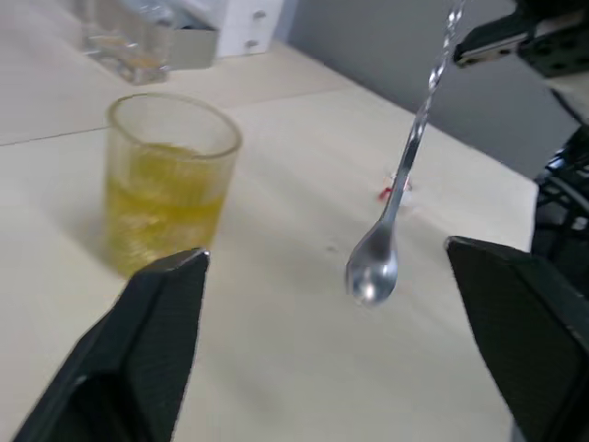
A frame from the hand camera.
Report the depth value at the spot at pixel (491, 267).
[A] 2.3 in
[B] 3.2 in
B

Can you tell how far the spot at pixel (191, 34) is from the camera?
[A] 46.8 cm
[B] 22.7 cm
A

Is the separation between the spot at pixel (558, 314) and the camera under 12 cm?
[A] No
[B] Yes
B

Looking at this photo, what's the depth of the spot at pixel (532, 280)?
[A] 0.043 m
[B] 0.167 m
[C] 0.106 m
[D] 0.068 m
D

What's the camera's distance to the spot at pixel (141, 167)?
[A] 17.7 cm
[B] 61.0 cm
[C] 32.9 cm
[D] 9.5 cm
A

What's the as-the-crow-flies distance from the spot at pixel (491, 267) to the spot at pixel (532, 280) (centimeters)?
1.2 cm

